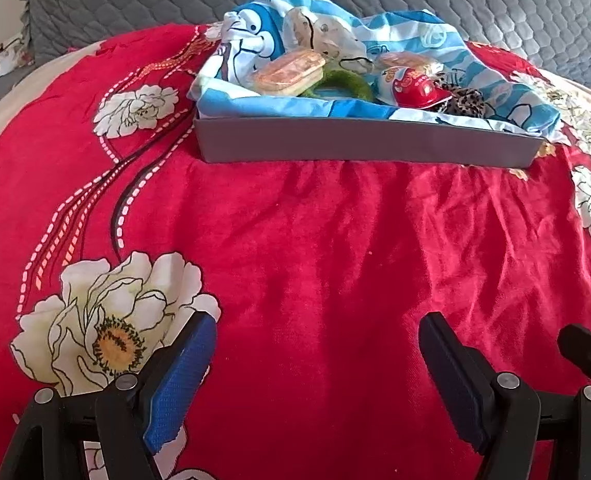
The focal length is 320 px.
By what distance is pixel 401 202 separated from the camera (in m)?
0.202

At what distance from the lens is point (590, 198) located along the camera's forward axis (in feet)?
0.663

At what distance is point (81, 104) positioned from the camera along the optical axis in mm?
261

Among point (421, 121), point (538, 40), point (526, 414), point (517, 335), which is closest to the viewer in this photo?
point (526, 414)

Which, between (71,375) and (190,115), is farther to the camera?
(190,115)

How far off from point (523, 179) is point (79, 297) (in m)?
0.341

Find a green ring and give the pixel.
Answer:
[346,84]

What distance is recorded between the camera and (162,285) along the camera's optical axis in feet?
0.558

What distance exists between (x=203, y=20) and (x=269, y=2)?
0.294 meters

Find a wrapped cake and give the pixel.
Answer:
(290, 72)

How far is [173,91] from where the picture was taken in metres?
0.287

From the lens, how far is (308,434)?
0.388 ft

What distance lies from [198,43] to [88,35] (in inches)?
13.94

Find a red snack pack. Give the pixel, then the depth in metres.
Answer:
[411, 89], 0.238 metres

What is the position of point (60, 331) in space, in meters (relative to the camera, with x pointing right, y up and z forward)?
(-0.129, -0.050, 0.134)

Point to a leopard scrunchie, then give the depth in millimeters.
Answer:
[468, 105], 241 millimeters

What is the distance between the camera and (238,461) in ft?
0.355

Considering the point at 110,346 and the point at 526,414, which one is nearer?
the point at 526,414

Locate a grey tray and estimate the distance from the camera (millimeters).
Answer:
(367, 146), 227 millimeters

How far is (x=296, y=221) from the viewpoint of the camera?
0.648ft

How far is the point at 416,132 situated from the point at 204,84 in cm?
15.7

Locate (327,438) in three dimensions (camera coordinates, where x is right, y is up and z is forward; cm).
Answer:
(1.2, -8.5, 11.7)

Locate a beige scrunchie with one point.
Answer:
[321, 30]
